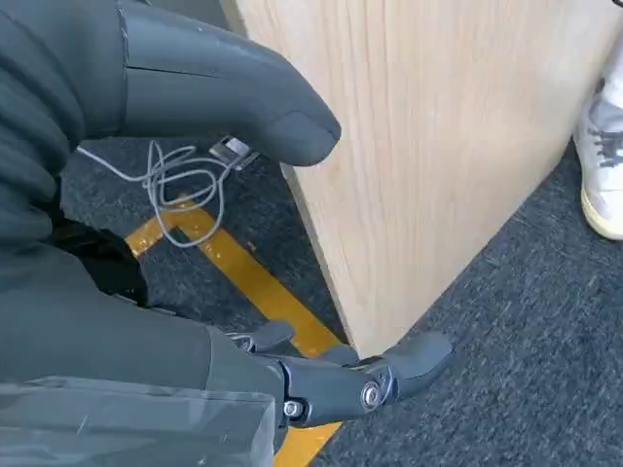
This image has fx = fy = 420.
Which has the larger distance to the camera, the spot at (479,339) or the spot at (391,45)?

spot at (479,339)

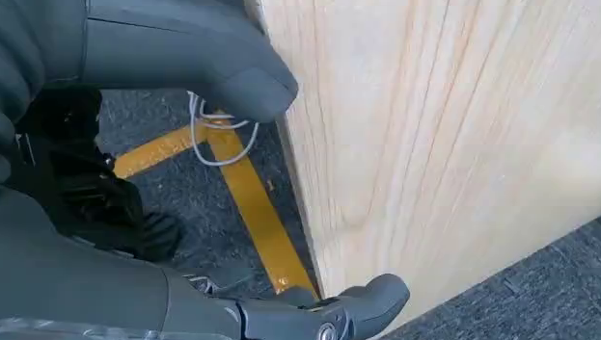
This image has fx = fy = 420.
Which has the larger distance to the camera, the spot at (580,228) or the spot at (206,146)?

spot at (206,146)

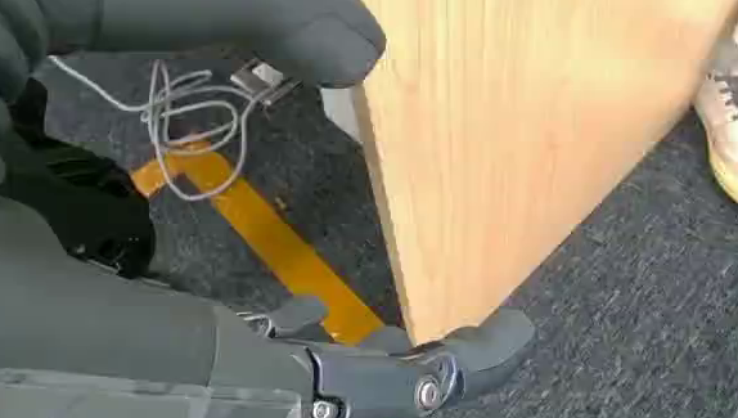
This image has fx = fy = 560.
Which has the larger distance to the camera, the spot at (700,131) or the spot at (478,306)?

spot at (700,131)

